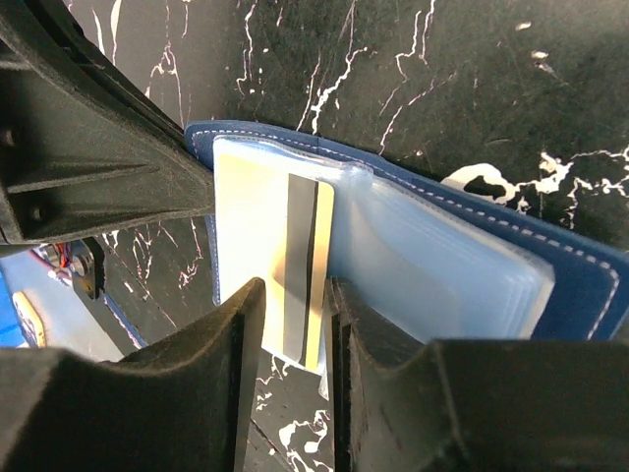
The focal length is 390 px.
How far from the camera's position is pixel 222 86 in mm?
161

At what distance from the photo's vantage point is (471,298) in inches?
4.14

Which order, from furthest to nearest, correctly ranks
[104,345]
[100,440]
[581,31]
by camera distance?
1. [104,345]
2. [581,31]
3. [100,440]

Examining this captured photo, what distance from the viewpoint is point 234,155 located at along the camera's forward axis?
0.474 feet

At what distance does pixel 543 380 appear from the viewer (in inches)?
1.27

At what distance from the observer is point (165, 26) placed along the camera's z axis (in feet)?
0.561

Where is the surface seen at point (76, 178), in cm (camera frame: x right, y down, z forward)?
(-8.4, -2.2, 13.5)

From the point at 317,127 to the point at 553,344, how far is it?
4.59 inches

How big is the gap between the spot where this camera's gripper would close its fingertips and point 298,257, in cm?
1.2

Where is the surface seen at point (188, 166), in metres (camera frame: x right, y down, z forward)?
(-0.050, -0.029, 0.151)

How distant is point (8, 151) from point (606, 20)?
170 mm

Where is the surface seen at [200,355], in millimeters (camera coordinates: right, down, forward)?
(-21, 21, 71)

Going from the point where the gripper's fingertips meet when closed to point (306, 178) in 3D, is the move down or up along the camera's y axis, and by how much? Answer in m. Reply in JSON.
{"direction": "up", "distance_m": 0.037}

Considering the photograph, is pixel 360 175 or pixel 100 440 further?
pixel 360 175

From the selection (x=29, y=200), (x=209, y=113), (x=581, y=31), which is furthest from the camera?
(x=209, y=113)

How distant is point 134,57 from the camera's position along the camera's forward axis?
19.4 centimetres

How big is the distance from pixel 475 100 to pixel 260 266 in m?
0.099

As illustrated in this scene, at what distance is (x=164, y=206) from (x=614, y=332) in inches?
6.13

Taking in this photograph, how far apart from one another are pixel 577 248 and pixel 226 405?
0.290 feet

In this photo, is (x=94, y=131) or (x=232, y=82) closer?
(x=94, y=131)

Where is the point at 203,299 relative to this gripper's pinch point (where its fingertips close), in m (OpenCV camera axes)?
(-0.059, 0.019, 0.084)

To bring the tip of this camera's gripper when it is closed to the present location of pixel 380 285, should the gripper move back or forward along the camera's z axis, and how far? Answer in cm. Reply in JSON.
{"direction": "back", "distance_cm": 2.1}

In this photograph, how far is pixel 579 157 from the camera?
0.093m

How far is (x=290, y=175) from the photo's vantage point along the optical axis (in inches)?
5.21

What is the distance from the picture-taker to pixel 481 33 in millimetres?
97

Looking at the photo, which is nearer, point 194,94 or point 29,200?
point 29,200

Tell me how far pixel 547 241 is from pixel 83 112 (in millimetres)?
147
